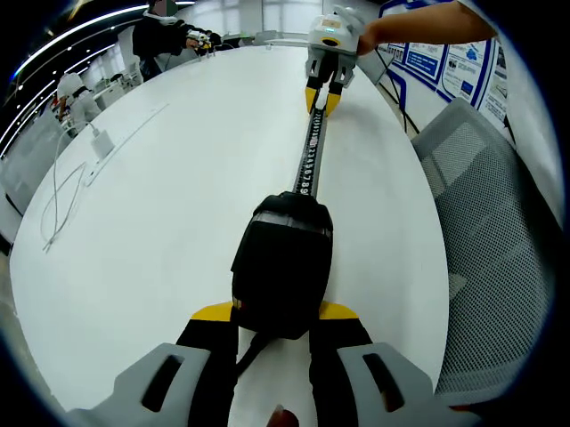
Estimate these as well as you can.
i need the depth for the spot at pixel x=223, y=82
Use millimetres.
approx. 443 mm

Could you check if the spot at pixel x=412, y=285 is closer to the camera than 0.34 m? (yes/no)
yes

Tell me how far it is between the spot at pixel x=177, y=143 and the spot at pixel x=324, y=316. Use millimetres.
approx. 308 mm

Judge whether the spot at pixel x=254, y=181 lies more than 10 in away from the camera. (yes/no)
no

